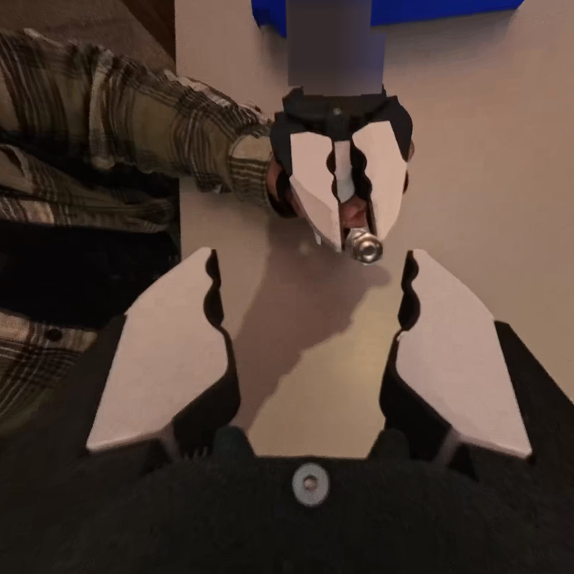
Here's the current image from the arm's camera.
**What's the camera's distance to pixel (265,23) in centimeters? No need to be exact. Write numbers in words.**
Thirty-three centimetres.

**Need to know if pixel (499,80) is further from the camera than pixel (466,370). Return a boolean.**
True

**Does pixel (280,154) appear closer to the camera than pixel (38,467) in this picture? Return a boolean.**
False

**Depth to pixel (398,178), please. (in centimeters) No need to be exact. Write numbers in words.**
Seventeen centimetres.

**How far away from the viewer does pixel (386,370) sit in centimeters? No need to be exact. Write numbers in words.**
Seven centimetres.

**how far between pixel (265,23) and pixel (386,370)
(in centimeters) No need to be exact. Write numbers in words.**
Forty centimetres.

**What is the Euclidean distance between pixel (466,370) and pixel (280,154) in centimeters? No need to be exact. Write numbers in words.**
Seventeen centimetres.

